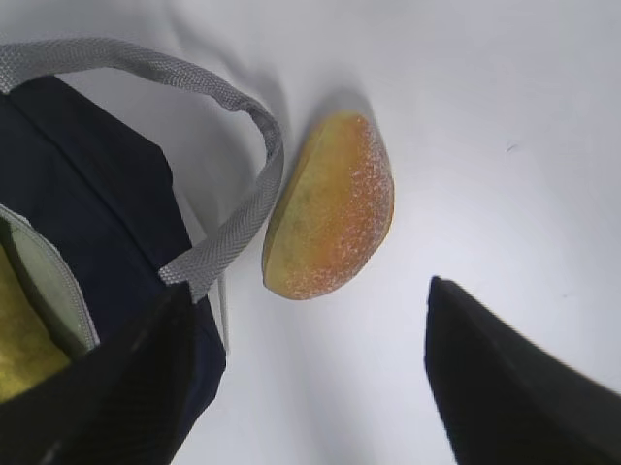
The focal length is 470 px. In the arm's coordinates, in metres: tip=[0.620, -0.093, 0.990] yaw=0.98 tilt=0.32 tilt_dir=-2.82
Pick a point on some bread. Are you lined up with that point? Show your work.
Bread: pixel (331, 220)
Going straight down, the gripper lands at: (368, 204)
Error right in the picture ≈ -0.018 m
Error up in the picture ≈ -0.009 m
Picture right, in the arm's axes = (cos(yaw), sin(yaw)) = (cos(0.98), sin(0.98)) = (0.557, 0.830)
Picture up, in the arm's axes = (-sin(yaw), cos(yaw)) = (-0.830, 0.557)
Move = error right * picture right + error up * picture up = -0.018 * (0.557, 0.830) + (-0.009) * (-0.830, 0.557) = (-0.003, -0.020) m
Goal = tip + move = (0.620, -0.093) + (-0.003, -0.020) = (0.617, -0.113) m
Length of the move = sqrt((-0.003)^2 + (-0.020)^2) = 0.02022 m
Lined up (within 0.02 m)? 0.02022 >= 0.02, so no
